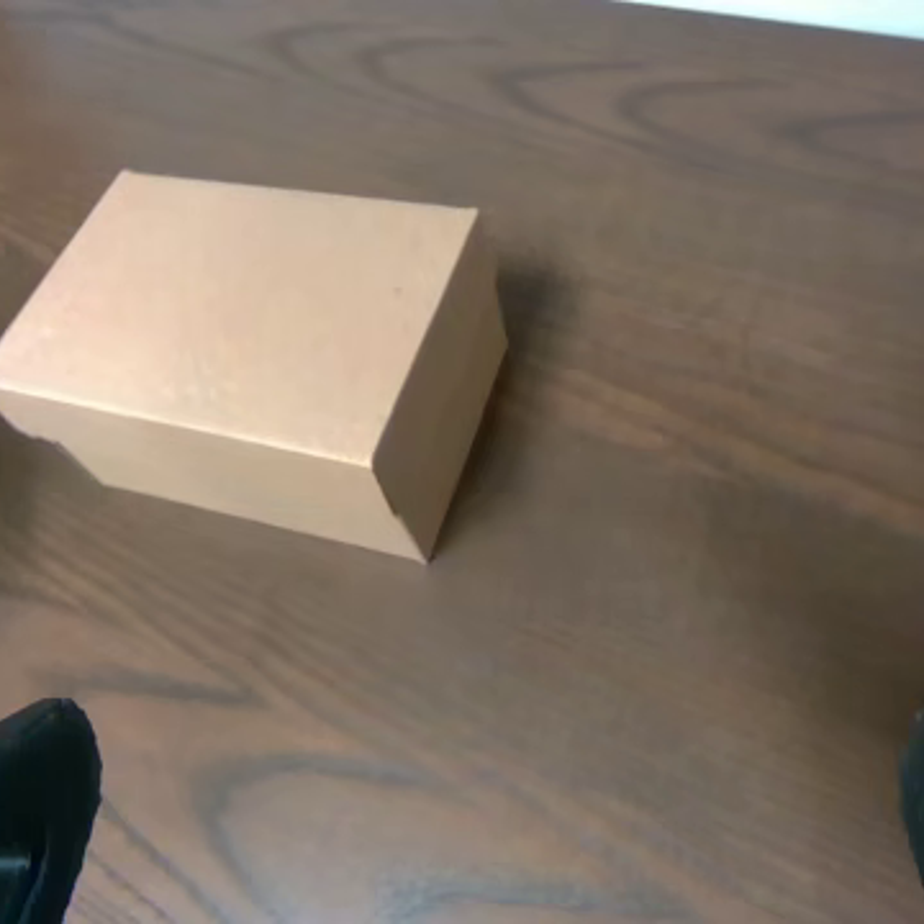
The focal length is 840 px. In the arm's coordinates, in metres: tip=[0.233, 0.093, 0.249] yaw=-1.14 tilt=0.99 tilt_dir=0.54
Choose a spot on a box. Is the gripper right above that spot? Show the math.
Box: pixel (250, 350)
Going straight down, the gripper lands at: (605, 909)
Error right in the image ≈ -0.126 m
Error up in the image ≈ 0.198 m
Image right, in the arm's axes = (cos(yaw), sin(yaw)) = (cos(-1.14), sin(-1.14)) = (0.418, -0.909)
Image up, in the arm's axes = (-sin(yaw), cos(yaw)) = (0.909, 0.418)
Move = error right · image right + error up · image up = -0.126 · (0.418, -0.909) + 0.198 · (0.909, 0.418) = (0.127, 0.197) m
Goal = tip + move = (0.233, 0.093) + (0.127, 0.197) = (0.360, 0.290) m
Length of the move = √(0.127² + 0.197²) = 0.234 m
Lined up (within 0.02 m)? 0.234 ≥ 0.02, so no
